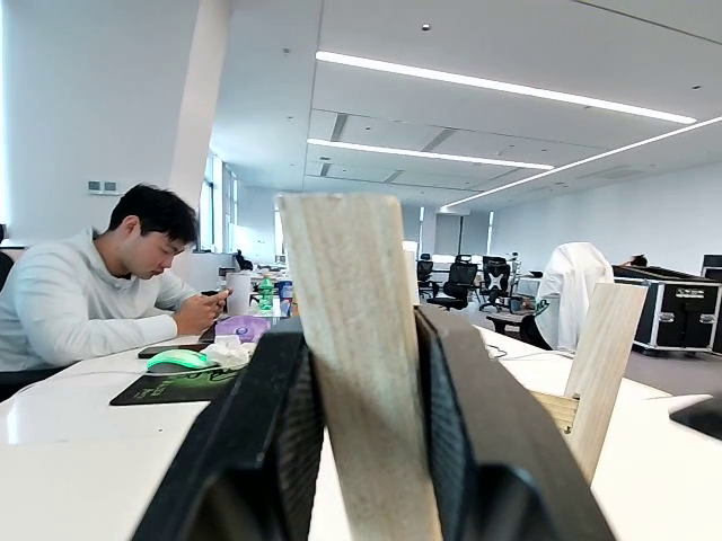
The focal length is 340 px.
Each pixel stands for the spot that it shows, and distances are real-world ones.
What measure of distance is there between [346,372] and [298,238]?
0.101 ft

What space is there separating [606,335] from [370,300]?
21.1 cm

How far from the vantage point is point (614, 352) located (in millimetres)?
221

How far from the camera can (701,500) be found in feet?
1.066

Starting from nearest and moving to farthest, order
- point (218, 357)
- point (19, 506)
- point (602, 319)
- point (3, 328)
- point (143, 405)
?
point (602, 319) < point (19, 506) < point (143, 405) < point (218, 357) < point (3, 328)

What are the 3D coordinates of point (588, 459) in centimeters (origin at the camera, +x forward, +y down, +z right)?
(22.6, 10.8, 14.5)

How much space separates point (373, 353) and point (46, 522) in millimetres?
387

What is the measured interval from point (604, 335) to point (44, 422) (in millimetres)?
636

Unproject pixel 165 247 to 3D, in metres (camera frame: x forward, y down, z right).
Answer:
(0.923, -0.130, -0.548)

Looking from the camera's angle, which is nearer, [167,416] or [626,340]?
[626,340]

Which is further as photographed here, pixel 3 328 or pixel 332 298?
pixel 3 328

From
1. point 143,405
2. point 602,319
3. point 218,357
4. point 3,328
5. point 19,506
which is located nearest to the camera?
point 602,319

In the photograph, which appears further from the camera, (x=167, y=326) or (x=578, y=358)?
(x=167, y=326)

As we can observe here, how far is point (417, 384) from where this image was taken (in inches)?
2.96

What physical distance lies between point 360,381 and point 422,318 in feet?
0.071

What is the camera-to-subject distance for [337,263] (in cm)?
7.1

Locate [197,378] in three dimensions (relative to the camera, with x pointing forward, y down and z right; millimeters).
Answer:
(615, 149, -307)

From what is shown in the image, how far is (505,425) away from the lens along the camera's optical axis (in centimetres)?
5.5

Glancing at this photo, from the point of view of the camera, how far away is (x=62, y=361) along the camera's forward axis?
28.65 inches

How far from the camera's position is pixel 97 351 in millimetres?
753

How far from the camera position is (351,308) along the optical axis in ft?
0.238

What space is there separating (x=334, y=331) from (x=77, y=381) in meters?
0.728

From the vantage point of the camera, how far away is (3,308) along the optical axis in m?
0.801
